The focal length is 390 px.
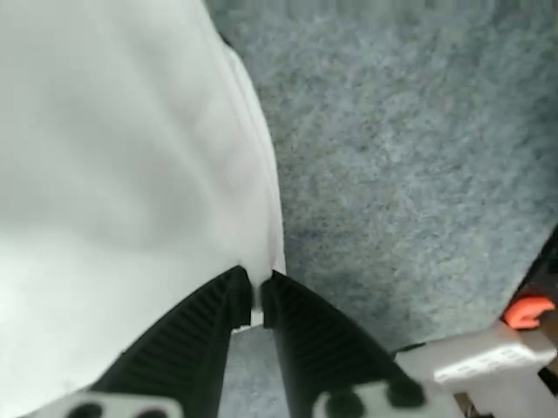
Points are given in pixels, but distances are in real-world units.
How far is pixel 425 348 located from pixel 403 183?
0.354ft

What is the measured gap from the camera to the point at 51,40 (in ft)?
0.35

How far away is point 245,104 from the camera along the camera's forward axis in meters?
0.12

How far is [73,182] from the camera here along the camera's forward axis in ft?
0.43

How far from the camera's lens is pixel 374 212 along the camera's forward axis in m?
0.14

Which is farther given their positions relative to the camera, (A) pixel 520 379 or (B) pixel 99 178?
(A) pixel 520 379

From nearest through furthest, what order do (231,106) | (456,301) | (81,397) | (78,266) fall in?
1. (81,397)
2. (231,106)
3. (78,266)
4. (456,301)

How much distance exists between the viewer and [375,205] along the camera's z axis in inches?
5.28

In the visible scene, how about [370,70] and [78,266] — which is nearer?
[370,70]

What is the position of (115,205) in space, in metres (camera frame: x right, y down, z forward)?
(-0.057, -0.001, 0.138)

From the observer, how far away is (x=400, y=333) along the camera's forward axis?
0.18 meters

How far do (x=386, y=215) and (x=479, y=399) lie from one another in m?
0.14

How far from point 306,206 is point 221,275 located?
0.160 ft

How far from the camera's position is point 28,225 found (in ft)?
0.45

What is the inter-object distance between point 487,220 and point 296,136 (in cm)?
8.6

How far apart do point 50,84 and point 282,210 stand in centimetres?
8.0

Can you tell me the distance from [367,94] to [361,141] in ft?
0.05

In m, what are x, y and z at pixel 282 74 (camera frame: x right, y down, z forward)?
(0.001, -0.035, 0.100)

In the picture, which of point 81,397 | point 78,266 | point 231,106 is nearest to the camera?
point 81,397

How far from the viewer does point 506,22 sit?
103 mm

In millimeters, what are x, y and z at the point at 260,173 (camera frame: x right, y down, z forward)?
(-6, -13, 141)

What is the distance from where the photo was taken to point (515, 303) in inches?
7.69
